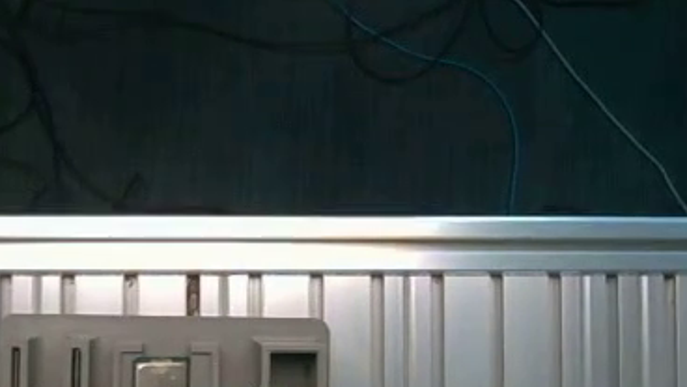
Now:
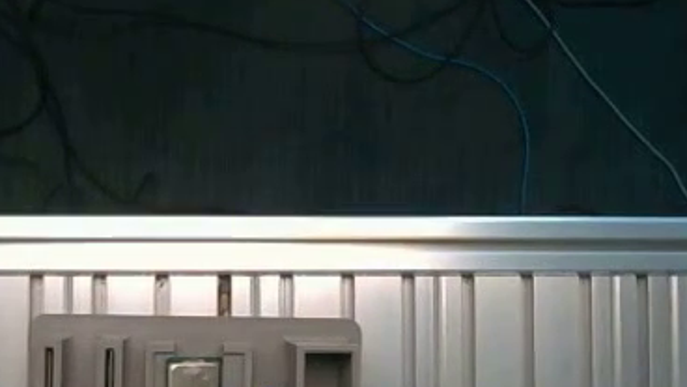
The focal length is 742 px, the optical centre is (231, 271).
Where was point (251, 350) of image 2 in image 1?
[218, 350]
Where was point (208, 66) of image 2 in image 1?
[196, 66]
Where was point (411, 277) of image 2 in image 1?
[380, 277]
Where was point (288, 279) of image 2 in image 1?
[257, 279]
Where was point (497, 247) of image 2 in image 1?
[471, 247]
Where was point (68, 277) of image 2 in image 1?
[36, 277]
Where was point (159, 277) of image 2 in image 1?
[128, 277]
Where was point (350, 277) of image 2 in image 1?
[318, 277]
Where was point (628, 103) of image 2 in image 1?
[617, 103]
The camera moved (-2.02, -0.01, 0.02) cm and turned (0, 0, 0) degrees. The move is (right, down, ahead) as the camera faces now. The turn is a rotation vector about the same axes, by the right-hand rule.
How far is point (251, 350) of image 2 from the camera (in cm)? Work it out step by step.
In image 1: (218, 350)
Lens distortion: small
With the camera's turn undone = (218, 350) rotated by (0, 0, 0) degrees = (218, 350)
Shift in x = 218 - 251 = -33 px
Pixels from centre = 218 - 231 = -13 px
Depth = (focal length * move right - pixels from centre * move ahead) / shift = (742 * (-2.02) - (-13) * 0.02) / (-33) = (-1498.84 - (-0.26)) / (-33) = -1498.58 / (-33) = 45.4 cm
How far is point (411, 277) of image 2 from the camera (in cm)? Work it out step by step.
In image 1: (380, 277)
Lens distortion: small
With the camera's turn undone = (380, 277) rotated by (0, 0, 0) degrees = (380, 277)
Shift in x = 380 - 411 = -31 px
Pixels from centre = 380 - 231 = 149 px
Depth = (focal length * move right - pixels from centre * move ahead) / shift = (742 * (-2.02) - 149 * 0.02) / (-31) = (-1498.84 - 2.98) / (-31) = -1501.82 / (-31) = 48.4 cm
